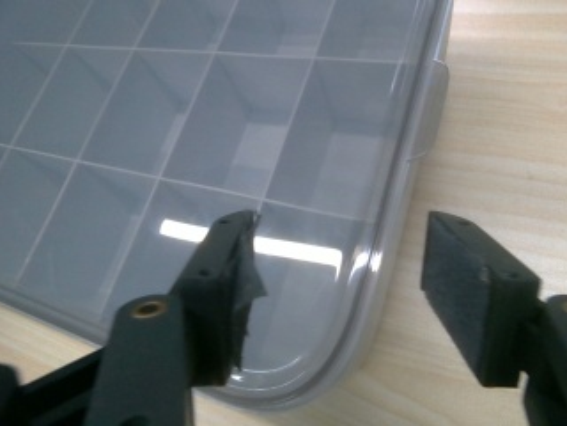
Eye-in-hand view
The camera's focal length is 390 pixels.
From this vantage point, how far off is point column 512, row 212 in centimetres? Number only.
19.4

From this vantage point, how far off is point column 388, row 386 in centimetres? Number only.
19.2

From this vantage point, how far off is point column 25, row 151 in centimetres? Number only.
25.1

